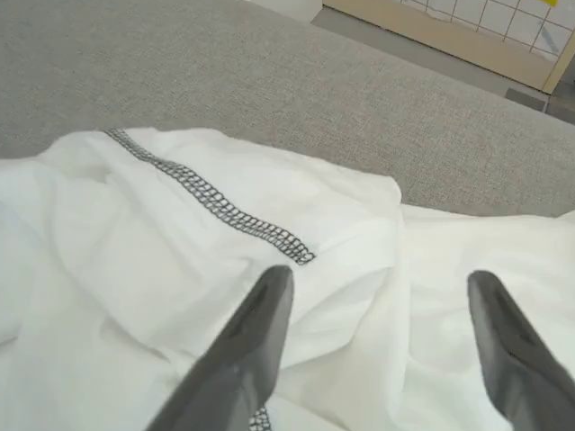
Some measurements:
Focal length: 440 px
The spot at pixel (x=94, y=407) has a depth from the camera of 14.1 centimetres.
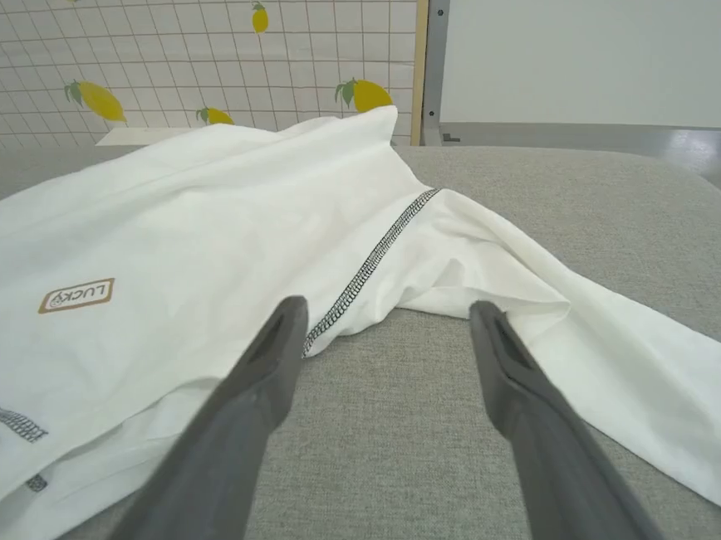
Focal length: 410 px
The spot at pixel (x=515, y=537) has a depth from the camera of 15.9 centimetres.
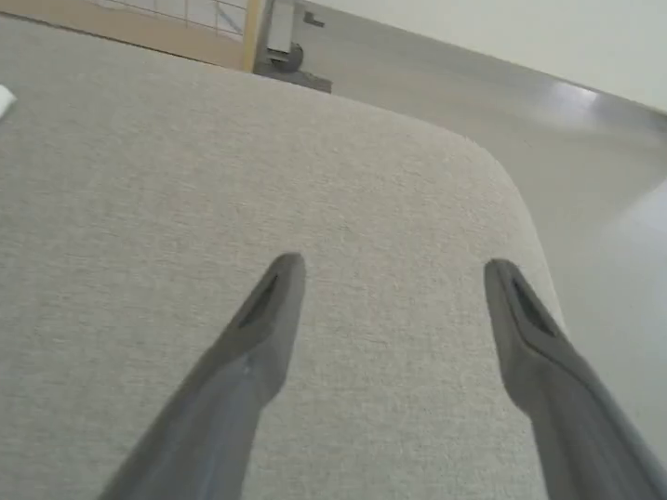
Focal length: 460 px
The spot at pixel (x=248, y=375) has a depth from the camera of 7.9 centimetres.
